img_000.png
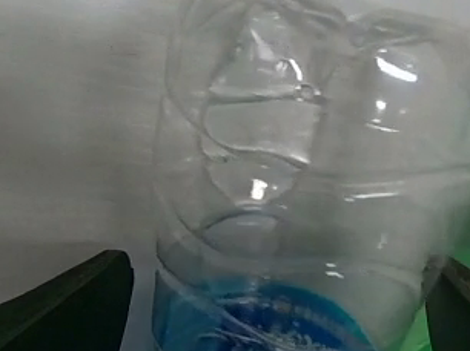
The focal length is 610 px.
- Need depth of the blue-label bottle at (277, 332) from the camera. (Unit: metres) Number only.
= 0.126
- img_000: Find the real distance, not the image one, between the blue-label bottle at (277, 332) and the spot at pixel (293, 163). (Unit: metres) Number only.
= 0.052
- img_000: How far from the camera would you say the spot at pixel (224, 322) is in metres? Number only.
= 0.128
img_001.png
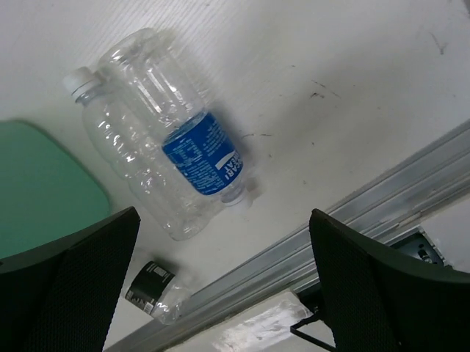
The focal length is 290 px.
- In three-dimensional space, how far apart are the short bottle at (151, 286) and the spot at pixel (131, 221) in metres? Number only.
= 0.282
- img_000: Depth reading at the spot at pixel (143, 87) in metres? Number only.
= 0.148
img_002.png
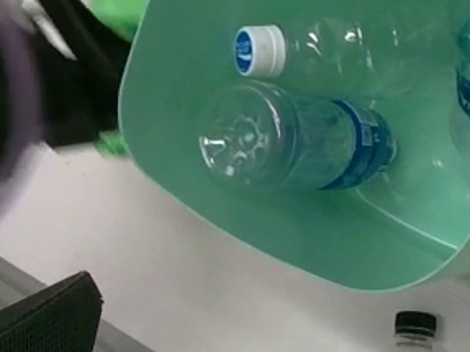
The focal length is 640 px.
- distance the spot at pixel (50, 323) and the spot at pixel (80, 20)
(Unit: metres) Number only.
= 0.318
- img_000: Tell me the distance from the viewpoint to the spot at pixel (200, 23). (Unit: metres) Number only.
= 0.146
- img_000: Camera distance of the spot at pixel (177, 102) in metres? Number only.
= 0.151
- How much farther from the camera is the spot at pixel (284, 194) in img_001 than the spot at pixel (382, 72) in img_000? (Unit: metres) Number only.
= 0.201
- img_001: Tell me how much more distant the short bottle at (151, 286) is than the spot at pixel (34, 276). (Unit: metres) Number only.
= 0.314
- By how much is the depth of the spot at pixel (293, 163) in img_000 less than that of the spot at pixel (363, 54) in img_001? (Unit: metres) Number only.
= 0.118
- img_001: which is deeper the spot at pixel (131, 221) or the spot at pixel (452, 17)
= spot at pixel (452, 17)
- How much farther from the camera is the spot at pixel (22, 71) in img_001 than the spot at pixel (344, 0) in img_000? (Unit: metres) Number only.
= 0.161
